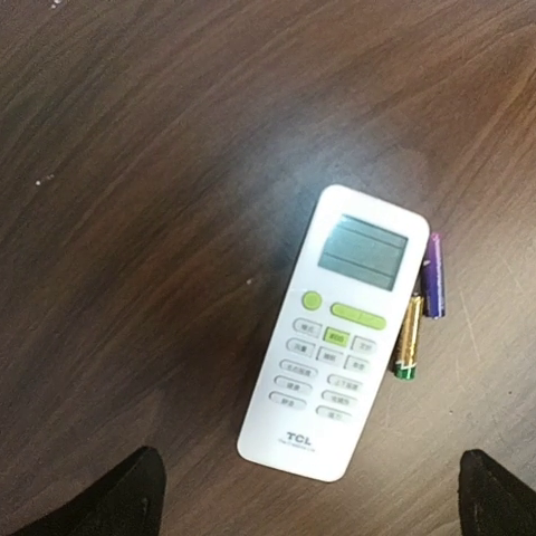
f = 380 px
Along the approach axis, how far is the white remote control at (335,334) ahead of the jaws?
Something like 8.0 cm.
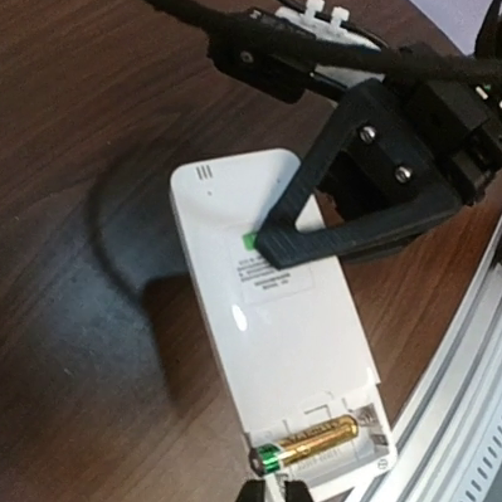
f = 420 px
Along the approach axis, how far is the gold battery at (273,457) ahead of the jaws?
Something like 3.4 cm.
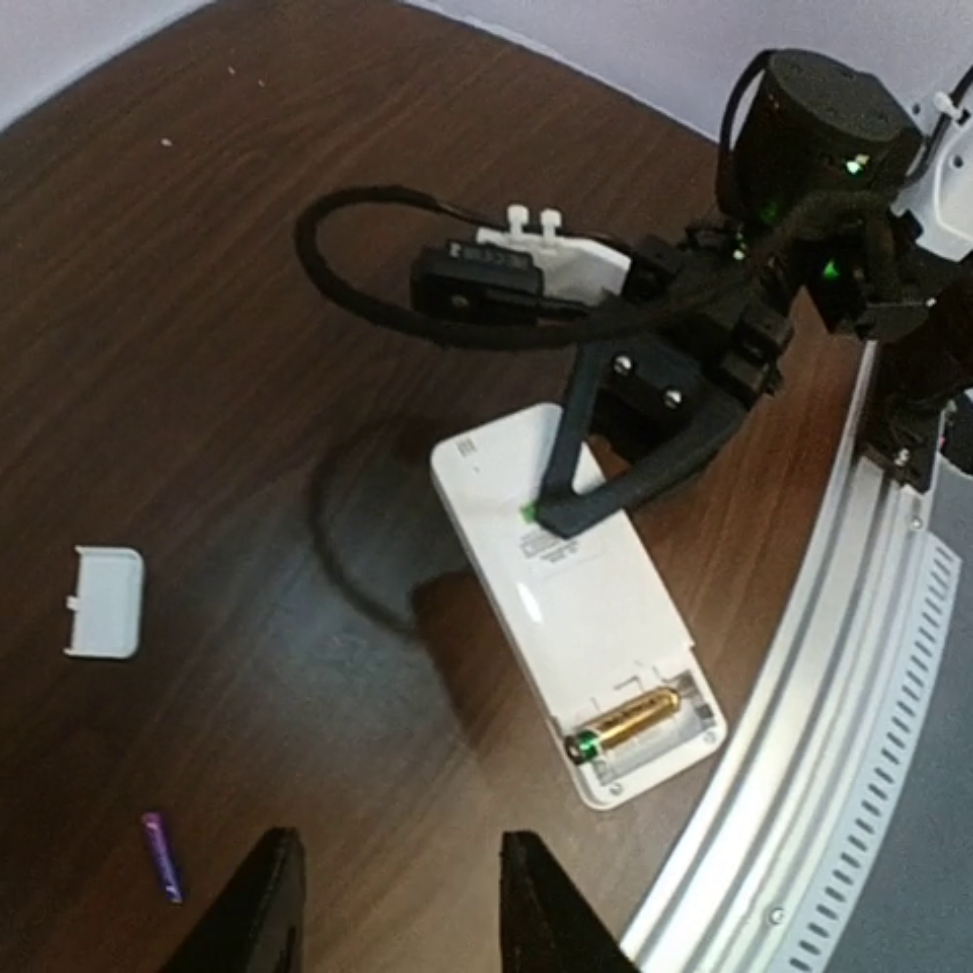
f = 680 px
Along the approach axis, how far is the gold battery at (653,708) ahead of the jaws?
Something like 9.5 cm.
